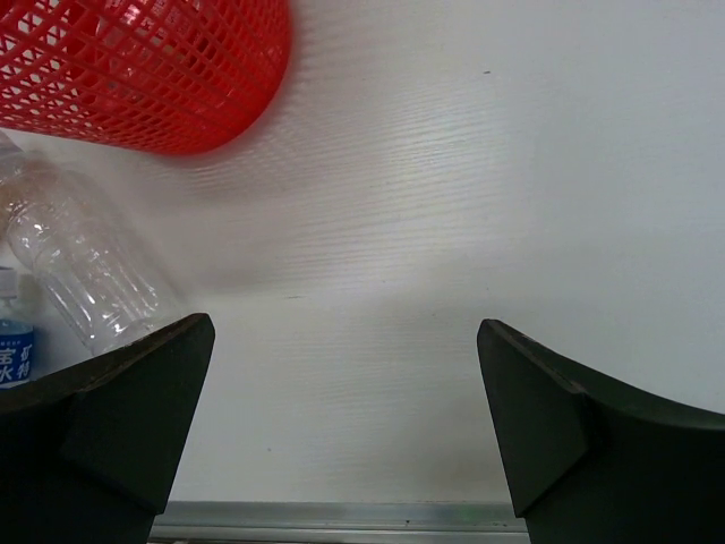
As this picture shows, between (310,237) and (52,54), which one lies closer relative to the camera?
(52,54)

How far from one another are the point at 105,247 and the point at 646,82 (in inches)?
16.38

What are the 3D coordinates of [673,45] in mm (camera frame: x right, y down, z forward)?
(199, -149, 281)

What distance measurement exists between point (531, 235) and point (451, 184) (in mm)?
65

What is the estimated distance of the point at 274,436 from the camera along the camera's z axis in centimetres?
33.7

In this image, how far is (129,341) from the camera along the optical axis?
360mm

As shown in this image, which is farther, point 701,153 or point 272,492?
point 272,492

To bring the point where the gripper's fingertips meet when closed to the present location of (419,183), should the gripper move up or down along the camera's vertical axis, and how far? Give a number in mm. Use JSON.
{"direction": "up", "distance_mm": 84}

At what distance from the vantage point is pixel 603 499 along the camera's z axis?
0.239ft

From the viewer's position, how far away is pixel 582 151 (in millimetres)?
292

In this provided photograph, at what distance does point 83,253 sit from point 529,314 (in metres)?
0.356

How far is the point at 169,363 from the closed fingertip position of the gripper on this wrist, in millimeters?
56

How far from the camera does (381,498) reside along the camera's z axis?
32.2 centimetres

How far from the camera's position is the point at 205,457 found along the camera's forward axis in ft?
1.145

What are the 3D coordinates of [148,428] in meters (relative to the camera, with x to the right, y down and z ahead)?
(-0.051, 0.036, 0.106)

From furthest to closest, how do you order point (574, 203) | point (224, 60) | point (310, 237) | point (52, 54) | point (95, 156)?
point (95, 156) > point (310, 237) > point (574, 203) > point (224, 60) > point (52, 54)

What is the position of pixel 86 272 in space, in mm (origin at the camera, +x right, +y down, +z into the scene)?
(-231, -5, 367)

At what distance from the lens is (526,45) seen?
0.298 meters

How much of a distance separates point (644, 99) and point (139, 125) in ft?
1.027

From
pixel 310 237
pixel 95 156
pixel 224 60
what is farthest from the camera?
pixel 95 156

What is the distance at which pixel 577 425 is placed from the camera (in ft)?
0.267

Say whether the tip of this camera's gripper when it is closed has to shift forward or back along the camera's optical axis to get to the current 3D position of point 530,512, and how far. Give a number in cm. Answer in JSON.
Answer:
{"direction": "back", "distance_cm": 4.6}

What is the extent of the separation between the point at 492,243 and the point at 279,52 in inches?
7.84

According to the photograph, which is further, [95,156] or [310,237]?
[95,156]

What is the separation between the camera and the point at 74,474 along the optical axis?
7.9 cm

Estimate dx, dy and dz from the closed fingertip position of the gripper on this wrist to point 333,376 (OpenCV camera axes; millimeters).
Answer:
(-15, 56, 178)

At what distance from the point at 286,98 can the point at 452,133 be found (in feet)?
0.415
